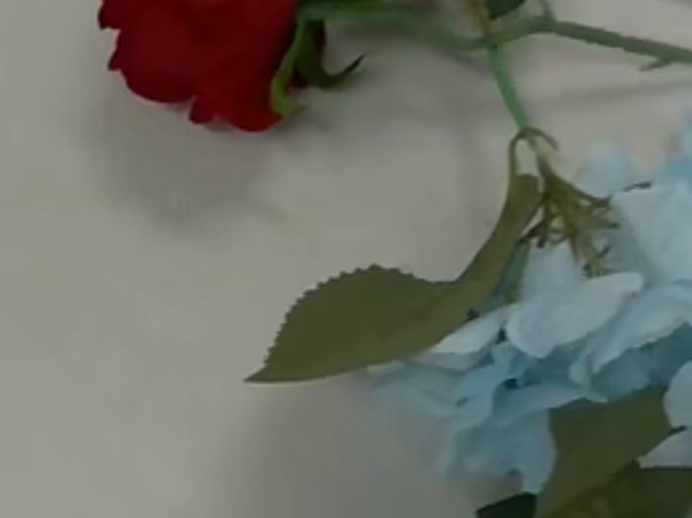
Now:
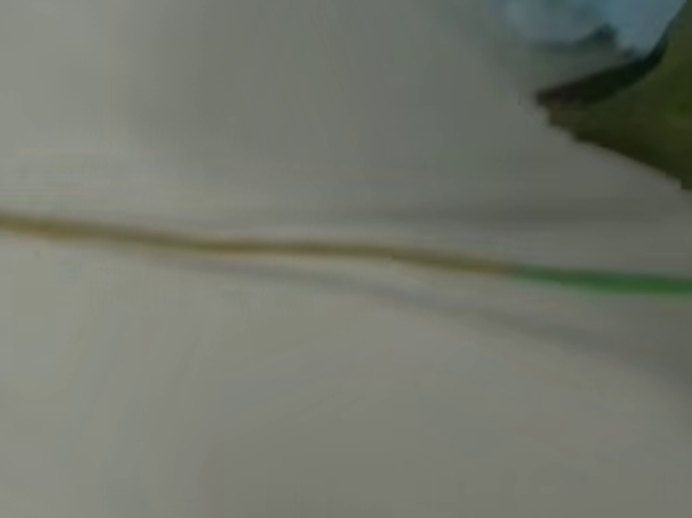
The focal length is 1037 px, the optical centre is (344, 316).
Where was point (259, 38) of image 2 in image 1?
[295, 484]
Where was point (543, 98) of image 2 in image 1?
[482, 516]
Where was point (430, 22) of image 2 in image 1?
[406, 465]
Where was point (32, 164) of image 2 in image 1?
out of view
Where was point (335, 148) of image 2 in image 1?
out of view
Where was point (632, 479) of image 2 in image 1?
out of view
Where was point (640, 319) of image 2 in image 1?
out of view
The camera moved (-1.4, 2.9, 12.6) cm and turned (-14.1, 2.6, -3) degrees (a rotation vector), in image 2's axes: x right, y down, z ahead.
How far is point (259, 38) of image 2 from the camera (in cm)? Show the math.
In image 1: (295, 484)
Lens distortion: small
Without the rotation = (295, 484) rotated by (14.1, -2.6, 3) degrees = (246, 223)
Shift in y = 223 − 38 = 185 px
Pixels from centre = 223 − 316 = -93 px
Depth = (focal length × move down − pixels from centre × move ahead) / shift = (1037 × 2.9 − (-93) × 12.6) / 185 = (3007.3 − (-1171.8)) / 185 = 4179.1 / 185 = 22.6 cm
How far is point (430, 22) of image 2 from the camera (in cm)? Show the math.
In image 1: (406, 465)
Lens distortion: small
Without the rotation = (406, 465) rotated by (14.1, -2.6, 3) degrees = (357, 210)
Shift in y = 210 − 22 = 188 px
Pixels from centre = 210 − 316 = -106 px
Depth = (focal length × move down − pixels from centre × move ahead) / shift = (1037 × 2.9 − (-106) × 12.6) / 188 = (3007.3 − (-1335.6)) / 188 = 4342.9 / 188 = 23.1 cm
